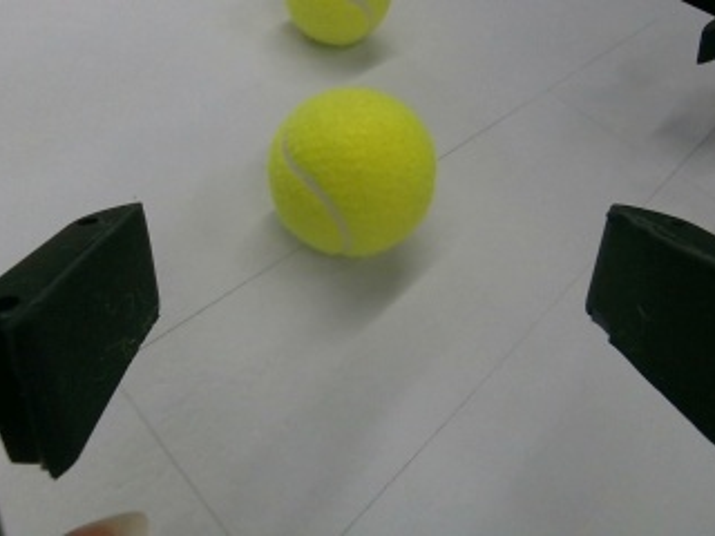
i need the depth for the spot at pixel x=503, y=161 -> 27.1 cm
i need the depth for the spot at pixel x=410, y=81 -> 29.9 cm
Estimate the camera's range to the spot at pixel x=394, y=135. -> 16.9 cm
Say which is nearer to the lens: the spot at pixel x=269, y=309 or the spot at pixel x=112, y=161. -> the spot at pixel x=269, y=309
